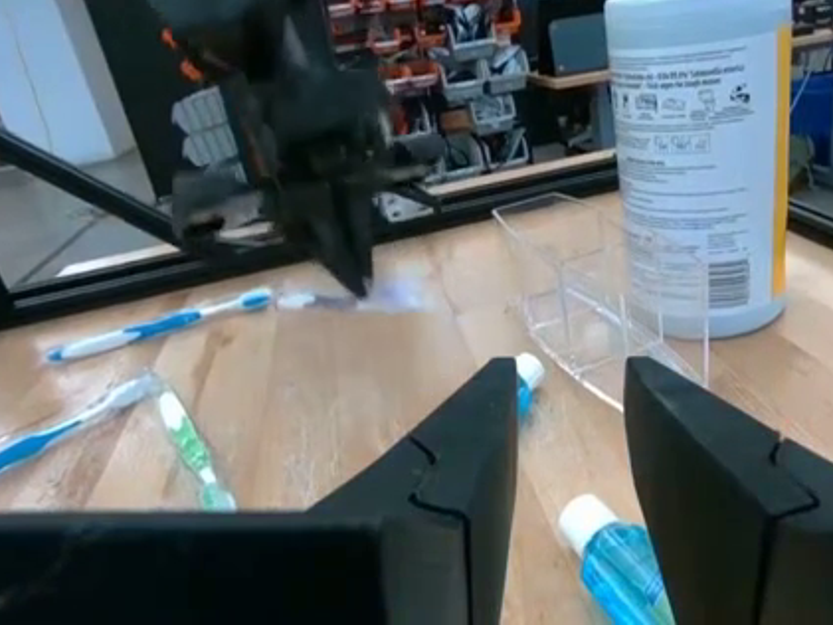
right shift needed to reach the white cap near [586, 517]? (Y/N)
Y

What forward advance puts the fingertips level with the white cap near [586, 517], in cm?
Roughly 12.3 centimeters

